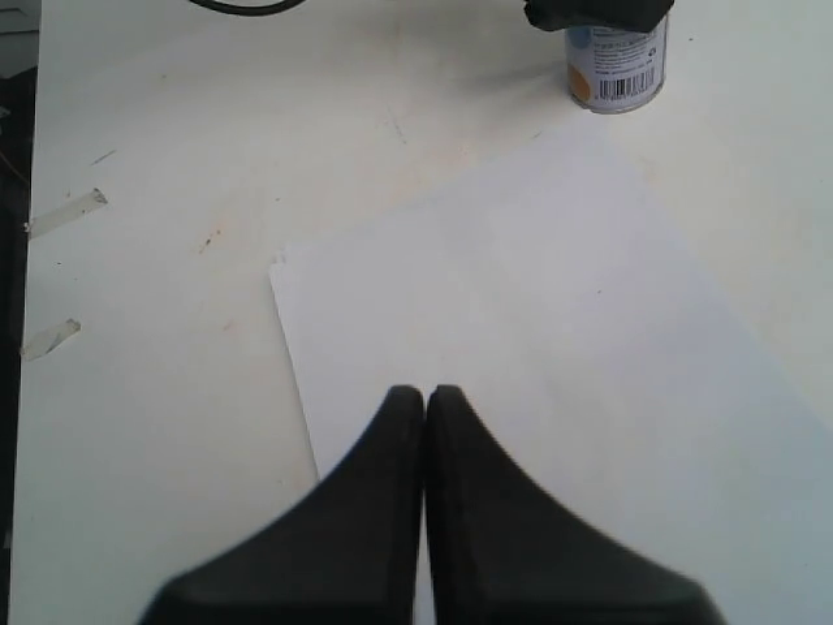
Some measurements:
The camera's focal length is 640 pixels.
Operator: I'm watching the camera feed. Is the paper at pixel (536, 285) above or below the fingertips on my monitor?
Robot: In the image, the paper at pixel (536, 285) is above the fingertips.
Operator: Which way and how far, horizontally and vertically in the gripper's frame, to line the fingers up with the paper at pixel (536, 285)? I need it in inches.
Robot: Shift 2.7 inches right and 2.0 inches down.
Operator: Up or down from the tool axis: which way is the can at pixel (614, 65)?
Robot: Move the gripper up.
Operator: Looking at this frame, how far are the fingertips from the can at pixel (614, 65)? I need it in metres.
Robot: roughly 0.322 metres
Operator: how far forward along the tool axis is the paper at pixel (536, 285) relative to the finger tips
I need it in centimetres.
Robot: Something like 23.1 centimetres.
